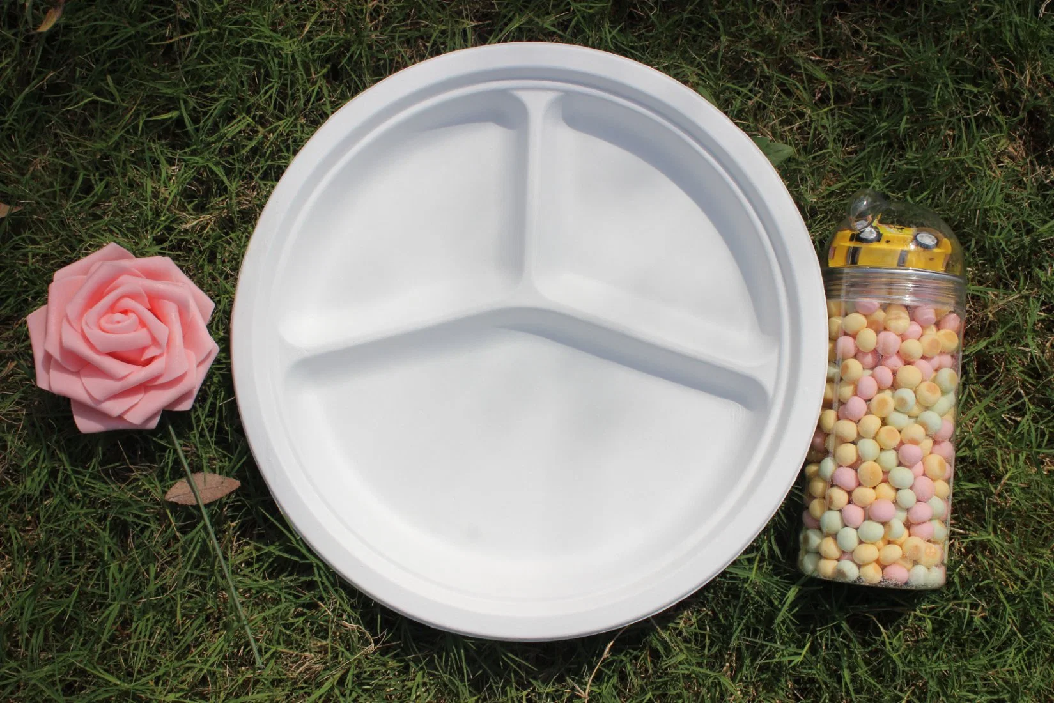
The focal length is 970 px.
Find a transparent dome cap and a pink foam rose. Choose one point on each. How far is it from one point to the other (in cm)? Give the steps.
Transparent dome cap: pixel (894, 237), depth ≈ 41.4 cm
Pink foam rose: pixel (121, 339), depth ≈ 41.5 cm
Gap across the image ≈ 33.4 cm
Depth gap = 41.5 − 41.4 = 0.1 cm
Distance = √(gap across the image² + depth gap²) = √(33.4² + 0.1²) = 33.4 cm
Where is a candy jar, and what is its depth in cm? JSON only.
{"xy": [886, 399], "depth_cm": 41.4}
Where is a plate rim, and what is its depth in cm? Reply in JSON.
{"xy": [792, 274], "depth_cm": 41.4}
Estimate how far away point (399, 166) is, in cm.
43.7
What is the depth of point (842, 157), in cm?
48.0
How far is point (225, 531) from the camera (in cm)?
47.1
